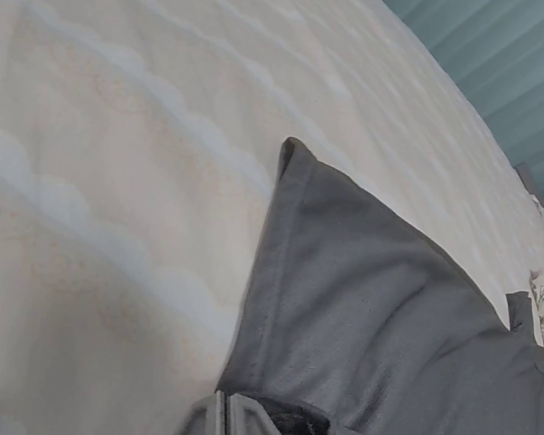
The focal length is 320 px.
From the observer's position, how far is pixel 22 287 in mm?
79

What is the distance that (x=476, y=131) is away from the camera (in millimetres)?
799

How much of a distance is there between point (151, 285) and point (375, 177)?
19.6 cm

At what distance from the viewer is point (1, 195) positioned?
8.4cm

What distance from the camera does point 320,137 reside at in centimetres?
22.1

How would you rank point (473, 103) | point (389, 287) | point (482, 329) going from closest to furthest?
point (389, 287) < point (482, 329) < point (473, 103)

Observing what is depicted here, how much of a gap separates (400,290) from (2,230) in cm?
21.1

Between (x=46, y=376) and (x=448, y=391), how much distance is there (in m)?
0.24

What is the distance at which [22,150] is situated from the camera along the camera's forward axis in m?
0.09

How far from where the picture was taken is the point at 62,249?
9.2 centimetres

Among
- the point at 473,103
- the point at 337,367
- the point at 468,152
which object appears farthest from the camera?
the point at 473,103

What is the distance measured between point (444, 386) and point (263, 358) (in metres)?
0.16

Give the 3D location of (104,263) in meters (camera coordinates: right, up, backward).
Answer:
(-0.058, -0.016, -0.100)

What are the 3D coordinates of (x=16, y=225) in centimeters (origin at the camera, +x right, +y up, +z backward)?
(-8.4, -0.2, -8.5)

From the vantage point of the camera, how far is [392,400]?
15.3 centimetres

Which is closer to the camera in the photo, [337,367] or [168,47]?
[337,367]

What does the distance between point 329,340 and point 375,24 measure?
0.64 metres

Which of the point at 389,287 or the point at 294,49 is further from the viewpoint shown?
the point at 294,49

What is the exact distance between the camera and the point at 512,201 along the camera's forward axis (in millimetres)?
753

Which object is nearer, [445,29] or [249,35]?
[249,35]

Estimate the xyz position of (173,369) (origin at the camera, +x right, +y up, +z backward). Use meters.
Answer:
(-0.033, -0.053, -0.099)

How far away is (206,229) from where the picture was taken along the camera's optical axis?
5.21 inches

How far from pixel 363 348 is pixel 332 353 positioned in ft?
0.08
